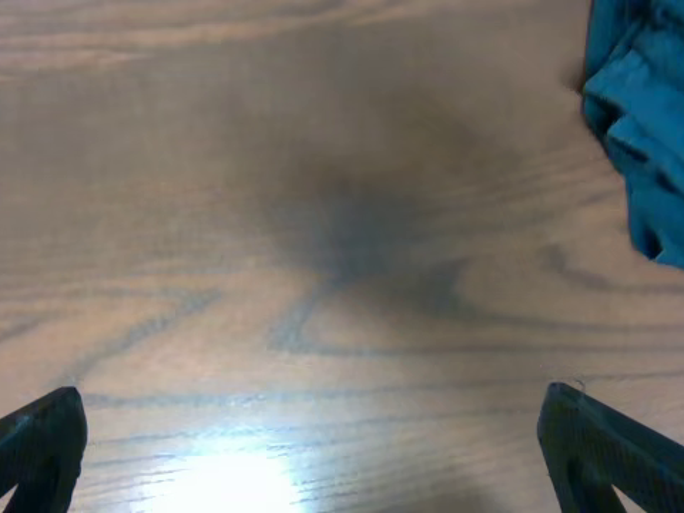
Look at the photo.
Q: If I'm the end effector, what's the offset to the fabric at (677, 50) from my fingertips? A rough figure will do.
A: 0.22 m right, 0.07 m up and 0.22 m forward
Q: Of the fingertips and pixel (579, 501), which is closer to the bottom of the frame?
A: pixel (579, 501)
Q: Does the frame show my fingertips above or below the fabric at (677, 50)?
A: below
